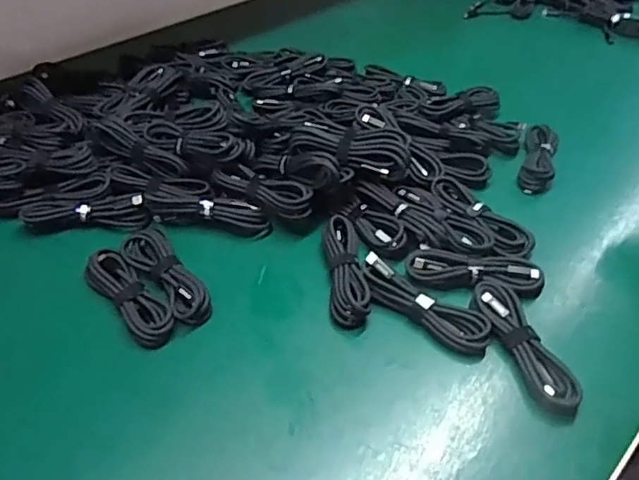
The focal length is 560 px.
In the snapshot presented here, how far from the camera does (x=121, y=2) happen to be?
3.848ft

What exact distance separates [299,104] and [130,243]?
0.28 meters

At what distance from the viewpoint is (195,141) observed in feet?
1.77

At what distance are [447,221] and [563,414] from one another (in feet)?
0.63

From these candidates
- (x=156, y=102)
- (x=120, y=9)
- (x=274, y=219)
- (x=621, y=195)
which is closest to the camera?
(x=274, y=219)

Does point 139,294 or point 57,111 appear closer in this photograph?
point 139,294

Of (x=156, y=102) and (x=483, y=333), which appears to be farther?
(x=156, y=102)

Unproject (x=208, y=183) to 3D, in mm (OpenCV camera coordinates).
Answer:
(-109, -56, 547)

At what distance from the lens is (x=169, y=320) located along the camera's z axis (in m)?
0.43

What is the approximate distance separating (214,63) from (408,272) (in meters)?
0.44

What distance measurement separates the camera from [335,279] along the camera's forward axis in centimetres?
45.5

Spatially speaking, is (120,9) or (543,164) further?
(120,9)

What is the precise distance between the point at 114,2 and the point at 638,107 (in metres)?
1.01

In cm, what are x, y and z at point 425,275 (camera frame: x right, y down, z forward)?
(8.8, 2.9, 45.9)

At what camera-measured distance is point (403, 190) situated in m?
0.53

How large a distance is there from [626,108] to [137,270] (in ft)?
2.55

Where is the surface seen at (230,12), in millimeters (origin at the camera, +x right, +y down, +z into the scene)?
(-157, -400, 977)

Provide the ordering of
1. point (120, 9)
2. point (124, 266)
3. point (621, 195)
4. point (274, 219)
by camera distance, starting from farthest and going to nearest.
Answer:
point (120, 9) > point (621, 195) > point (274, 219) > point (124, 266)

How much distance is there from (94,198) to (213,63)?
29.6 centimetres

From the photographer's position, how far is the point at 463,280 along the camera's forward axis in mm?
454

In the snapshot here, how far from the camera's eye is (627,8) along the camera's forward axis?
89.0cm

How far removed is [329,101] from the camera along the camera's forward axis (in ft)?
2.12

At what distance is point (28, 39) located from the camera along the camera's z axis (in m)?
1.06
